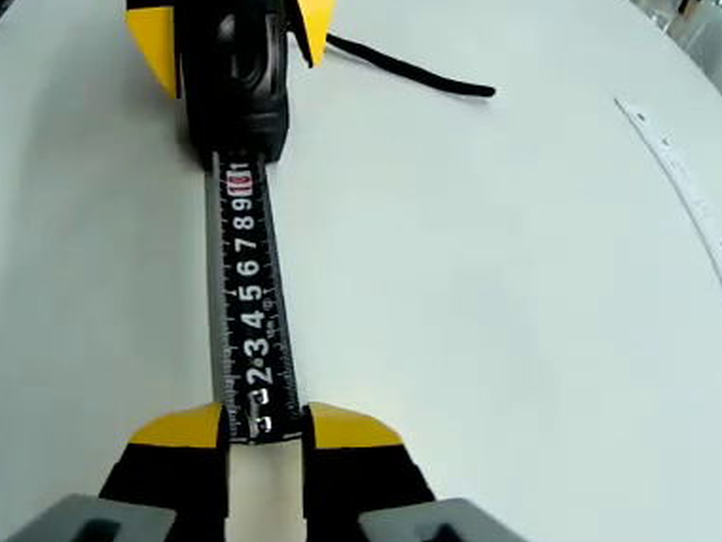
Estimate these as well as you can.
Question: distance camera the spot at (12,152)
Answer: 151 millimetres

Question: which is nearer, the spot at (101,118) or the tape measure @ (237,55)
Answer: the tape measure @ (237,55)

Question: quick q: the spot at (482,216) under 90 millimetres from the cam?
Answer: nope

